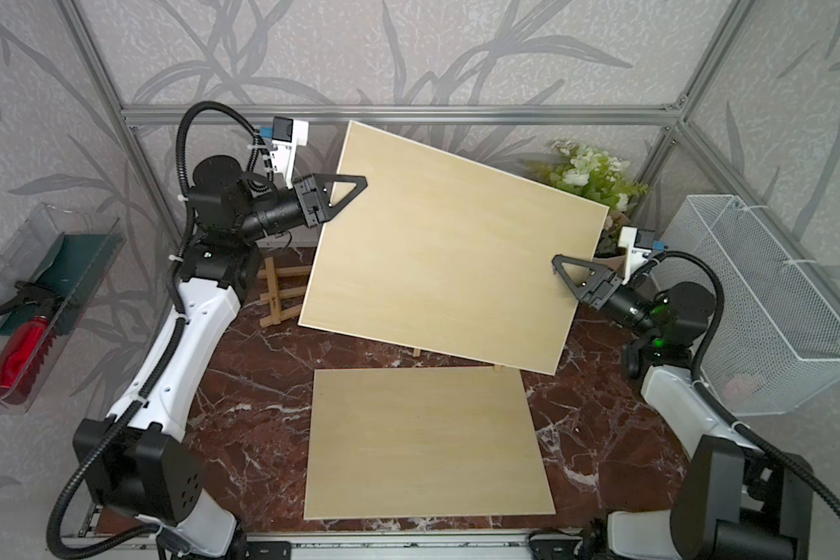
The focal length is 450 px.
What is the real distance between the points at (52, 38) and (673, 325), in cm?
109.5
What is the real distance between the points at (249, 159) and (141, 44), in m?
0.49
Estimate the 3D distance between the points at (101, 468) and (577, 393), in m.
0.87
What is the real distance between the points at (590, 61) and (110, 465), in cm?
104.0
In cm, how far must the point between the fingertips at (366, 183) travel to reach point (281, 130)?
13.4
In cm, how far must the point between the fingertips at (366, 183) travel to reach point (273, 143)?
13.5
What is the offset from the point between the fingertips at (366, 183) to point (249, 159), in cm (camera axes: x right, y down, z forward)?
-15.4, -2.3, -4.0
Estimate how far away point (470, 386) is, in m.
0.98
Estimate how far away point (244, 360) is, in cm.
100.6
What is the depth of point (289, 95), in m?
0.95
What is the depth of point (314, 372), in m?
0.98
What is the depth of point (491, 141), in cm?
103.4
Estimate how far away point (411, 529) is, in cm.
79.4
